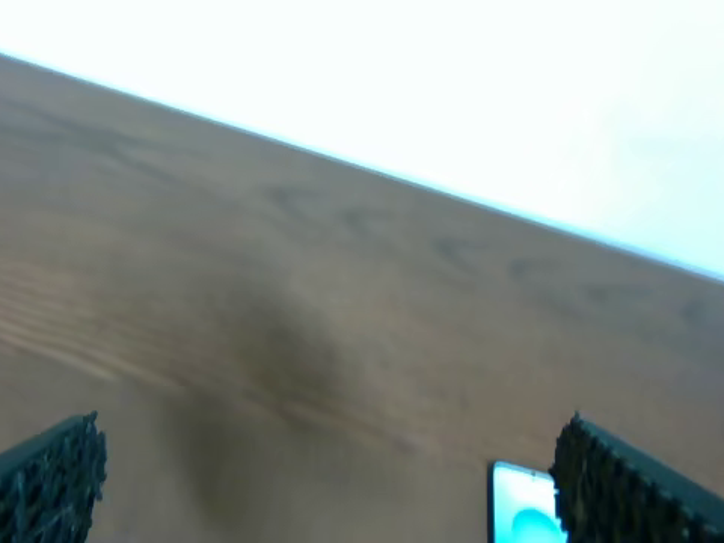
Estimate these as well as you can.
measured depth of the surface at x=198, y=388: 0.379 meters
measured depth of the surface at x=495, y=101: 0.547 meters
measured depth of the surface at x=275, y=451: 0.368 meters
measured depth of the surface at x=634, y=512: 0.074 meters
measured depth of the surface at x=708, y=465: 0.490 meters
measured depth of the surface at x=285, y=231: 0.513 meters
